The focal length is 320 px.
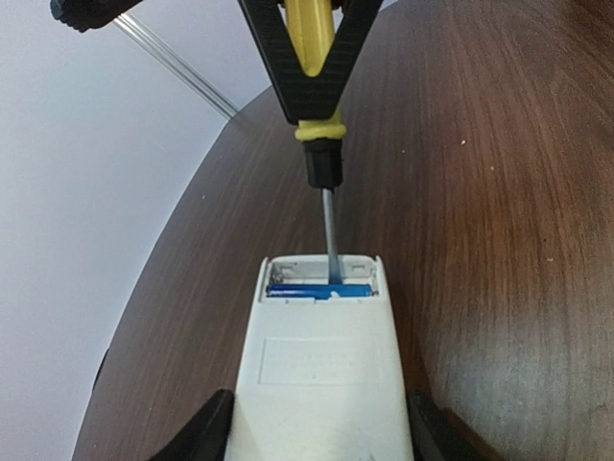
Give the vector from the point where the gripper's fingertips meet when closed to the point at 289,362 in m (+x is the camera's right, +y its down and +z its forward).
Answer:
(-0.009, -0.014, 0.004)

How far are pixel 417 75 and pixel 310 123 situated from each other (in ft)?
0.61

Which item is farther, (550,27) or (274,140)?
(274,140)

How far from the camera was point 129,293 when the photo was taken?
51.0 cm

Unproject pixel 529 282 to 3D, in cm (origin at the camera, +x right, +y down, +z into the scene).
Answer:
(7.9, 1.6, 10.1)

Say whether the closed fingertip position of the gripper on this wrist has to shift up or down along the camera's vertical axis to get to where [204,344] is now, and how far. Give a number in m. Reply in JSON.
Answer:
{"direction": "down", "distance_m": 0.028}

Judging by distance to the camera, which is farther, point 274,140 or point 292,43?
point 274,140

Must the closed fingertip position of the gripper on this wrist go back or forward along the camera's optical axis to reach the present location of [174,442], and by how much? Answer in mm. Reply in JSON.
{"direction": "back", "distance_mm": 31}

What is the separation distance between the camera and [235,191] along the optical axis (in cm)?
37.8

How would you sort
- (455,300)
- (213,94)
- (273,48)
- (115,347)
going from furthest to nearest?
(213,94)
(115,347)
(455,300)
(273,48)

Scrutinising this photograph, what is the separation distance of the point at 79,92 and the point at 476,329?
29.79 inches

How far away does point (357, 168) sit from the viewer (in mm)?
222

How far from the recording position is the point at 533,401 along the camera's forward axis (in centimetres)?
7.7

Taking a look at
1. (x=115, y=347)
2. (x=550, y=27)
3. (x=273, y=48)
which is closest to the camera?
(x=273, y=48)

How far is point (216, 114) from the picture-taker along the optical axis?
0.74 m

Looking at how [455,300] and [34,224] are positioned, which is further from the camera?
[34,224]

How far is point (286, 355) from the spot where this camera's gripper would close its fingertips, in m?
0.02

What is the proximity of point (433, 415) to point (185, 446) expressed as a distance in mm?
66

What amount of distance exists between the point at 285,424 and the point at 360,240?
11.6cm

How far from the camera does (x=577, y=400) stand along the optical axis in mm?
68

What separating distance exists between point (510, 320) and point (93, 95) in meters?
0.76

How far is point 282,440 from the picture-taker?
0.08 metres

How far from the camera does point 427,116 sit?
199mm

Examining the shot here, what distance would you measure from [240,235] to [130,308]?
29.4cm

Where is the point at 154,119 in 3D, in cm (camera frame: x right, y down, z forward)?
(-35.5, -26.7, 62.3)

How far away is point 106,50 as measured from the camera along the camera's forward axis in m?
0.55

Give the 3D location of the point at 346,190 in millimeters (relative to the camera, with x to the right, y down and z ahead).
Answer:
(22, -33, 215)
